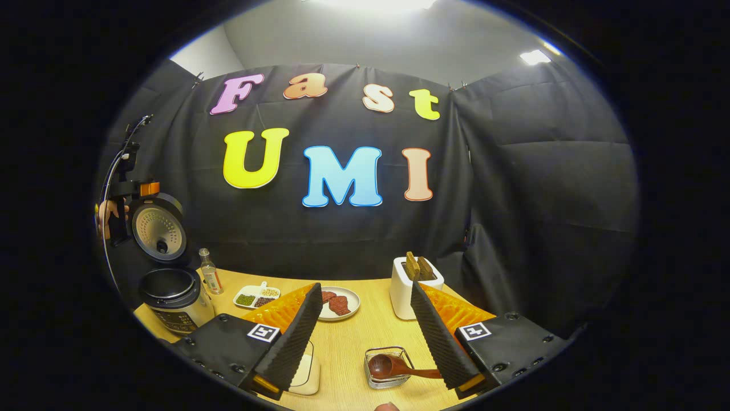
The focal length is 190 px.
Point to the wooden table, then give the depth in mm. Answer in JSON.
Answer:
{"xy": [353, 342], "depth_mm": 337}

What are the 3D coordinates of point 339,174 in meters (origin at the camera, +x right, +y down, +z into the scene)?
(-0.119, -0.173, 0.803)

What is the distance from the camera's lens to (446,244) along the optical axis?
931 millimetres

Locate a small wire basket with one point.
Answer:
[374,382]

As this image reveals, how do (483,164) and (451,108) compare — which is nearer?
(483,164)

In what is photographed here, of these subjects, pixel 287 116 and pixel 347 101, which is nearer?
pixel 287 116

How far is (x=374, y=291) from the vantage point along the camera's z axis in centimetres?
62.5

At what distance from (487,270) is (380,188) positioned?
0.721m

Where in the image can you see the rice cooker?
(171, 297)

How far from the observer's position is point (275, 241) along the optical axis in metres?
0.744

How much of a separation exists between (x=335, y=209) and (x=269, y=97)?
78.7 cm

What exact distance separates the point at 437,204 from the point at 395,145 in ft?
1.372

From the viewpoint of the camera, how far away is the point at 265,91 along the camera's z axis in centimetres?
69.0

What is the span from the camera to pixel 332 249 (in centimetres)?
81.3

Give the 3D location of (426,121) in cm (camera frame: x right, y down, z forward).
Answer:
(35.5, -58.4, 91.6)

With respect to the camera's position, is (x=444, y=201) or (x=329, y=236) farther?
(x=444, y=201)

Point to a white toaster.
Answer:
(412,288)

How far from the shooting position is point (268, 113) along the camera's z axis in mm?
706

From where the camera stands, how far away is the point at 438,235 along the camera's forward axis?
950mm

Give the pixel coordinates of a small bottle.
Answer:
[211,277]

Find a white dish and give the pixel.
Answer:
(305, 371)

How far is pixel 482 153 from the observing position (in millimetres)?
790

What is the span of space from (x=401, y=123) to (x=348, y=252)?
807 mm
